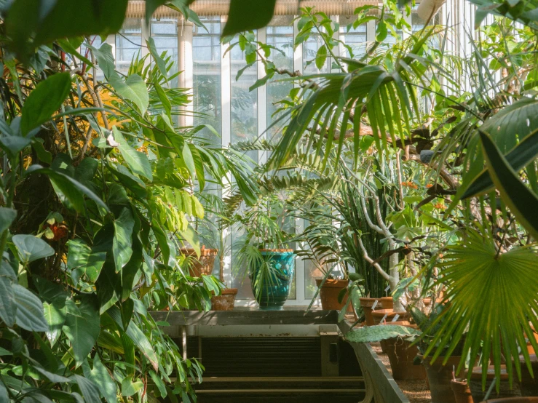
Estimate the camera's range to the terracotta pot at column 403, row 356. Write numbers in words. Thirteen feet.
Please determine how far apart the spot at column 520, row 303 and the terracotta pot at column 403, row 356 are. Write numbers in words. Five feet.
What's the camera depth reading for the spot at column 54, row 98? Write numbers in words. Seven feet.
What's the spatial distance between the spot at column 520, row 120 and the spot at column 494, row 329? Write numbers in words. Two feet.
